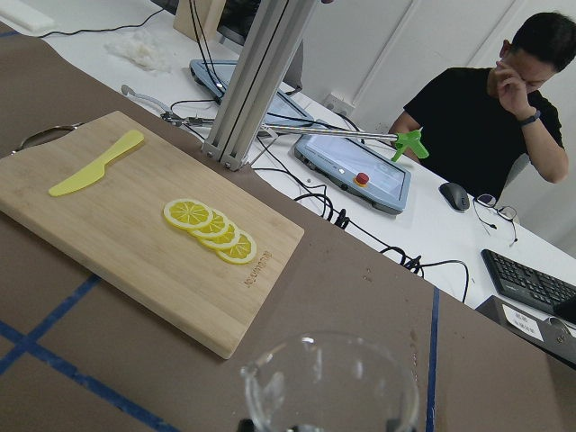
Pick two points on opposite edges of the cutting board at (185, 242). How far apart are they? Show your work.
Real span ≈ 32.4 cm
Endpoints: (36, 146), (266, 295)
Span in the image = √((266 − 36)² + (295 − 146)²) = 274 px
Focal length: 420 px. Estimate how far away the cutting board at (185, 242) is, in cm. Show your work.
Distance from the camera = focal length × real span / span in the image = 420 × 32.4 / 274 = 49.7 cm
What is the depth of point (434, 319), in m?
0.615
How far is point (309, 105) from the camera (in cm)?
122.3
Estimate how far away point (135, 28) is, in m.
1.116
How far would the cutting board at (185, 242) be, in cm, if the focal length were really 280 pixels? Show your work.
Distance from the camera = focal length × real span / span in the image = 280 × 32.4 / 274 = 33.1 cm
